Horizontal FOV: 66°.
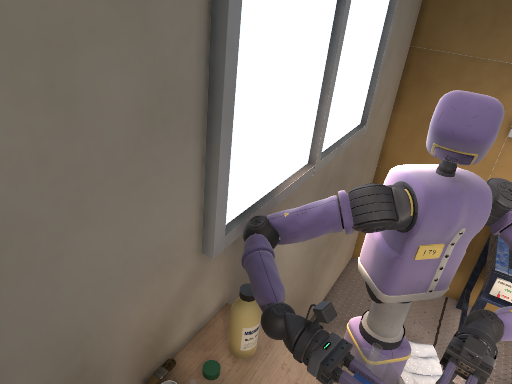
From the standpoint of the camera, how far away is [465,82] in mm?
2046

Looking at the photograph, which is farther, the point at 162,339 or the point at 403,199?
the point at 162,339

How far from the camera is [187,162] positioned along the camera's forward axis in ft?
2.42

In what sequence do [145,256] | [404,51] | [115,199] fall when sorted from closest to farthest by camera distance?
1. [115,199]
2. [145,256]
3. [404,51]

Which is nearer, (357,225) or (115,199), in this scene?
(115,199)

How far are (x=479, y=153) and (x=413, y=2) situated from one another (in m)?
1.47

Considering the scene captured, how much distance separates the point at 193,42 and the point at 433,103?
1.88 m

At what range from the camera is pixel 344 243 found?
7.864 ft

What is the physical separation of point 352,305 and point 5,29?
232.7 cm

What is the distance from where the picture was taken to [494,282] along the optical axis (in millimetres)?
1634

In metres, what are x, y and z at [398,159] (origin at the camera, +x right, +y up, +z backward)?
(0.861, 0.196, -2.379)

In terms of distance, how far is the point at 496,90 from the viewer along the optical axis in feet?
6.52

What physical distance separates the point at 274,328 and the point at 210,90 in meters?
0.43

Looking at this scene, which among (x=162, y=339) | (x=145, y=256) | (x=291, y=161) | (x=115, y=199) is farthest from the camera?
(x=291, y=161)

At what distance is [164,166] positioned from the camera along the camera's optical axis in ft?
2.25

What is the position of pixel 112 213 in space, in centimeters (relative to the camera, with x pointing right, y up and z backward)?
(-22.4, -3.4, -61.4)

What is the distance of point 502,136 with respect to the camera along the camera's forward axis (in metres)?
2.05

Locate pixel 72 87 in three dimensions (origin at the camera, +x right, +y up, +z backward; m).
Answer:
(-0.225, 0.128, -0.483)

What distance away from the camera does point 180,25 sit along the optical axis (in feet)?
1.99

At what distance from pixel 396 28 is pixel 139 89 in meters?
1.53

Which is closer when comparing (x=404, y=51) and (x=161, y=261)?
(x=161, y=261)

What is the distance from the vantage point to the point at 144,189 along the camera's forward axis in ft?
2.16

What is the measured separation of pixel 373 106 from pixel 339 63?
0.69 m
